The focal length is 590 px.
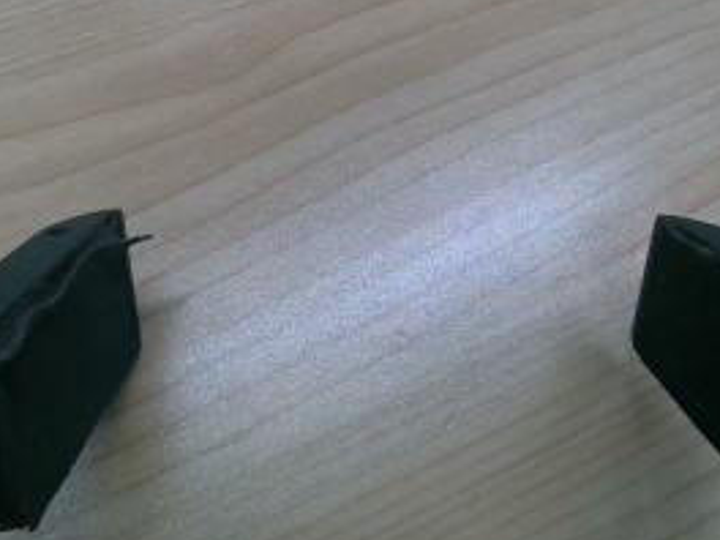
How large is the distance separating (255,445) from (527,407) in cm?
4.6

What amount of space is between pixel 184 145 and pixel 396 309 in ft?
0.172

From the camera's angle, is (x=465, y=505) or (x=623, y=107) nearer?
(x=465, y=505)

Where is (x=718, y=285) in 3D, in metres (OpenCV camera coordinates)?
(0.047, 0.002, 0.078)

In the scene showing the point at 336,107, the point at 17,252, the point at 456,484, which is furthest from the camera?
the point at 336,107

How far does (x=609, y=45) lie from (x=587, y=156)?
0.033m

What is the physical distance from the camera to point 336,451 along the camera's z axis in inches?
3.74

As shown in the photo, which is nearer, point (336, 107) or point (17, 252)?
point (17, 252)

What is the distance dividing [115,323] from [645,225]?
9.8 cm

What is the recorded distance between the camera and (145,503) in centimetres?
8.9

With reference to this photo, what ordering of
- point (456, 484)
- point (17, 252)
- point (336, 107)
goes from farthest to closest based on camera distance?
point (336, 107)
point (456, 484)
point (17, 252)

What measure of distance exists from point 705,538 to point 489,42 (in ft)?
0.342

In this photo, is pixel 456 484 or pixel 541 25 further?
pixel 541 25

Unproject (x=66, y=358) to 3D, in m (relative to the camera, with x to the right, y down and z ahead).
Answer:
(-0.036, 0.011, 0.071)

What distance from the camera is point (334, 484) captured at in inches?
3.66

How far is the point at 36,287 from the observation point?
0.067 meters

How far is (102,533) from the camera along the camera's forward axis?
0.087 m

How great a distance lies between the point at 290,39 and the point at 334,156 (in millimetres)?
32

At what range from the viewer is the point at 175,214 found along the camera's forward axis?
0.356ft

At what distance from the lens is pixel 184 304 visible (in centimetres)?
10.2

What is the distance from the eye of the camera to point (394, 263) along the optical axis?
0.357 ft

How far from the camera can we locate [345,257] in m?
0.108

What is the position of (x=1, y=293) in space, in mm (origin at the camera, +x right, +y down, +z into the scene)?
(-40, 3, 65)
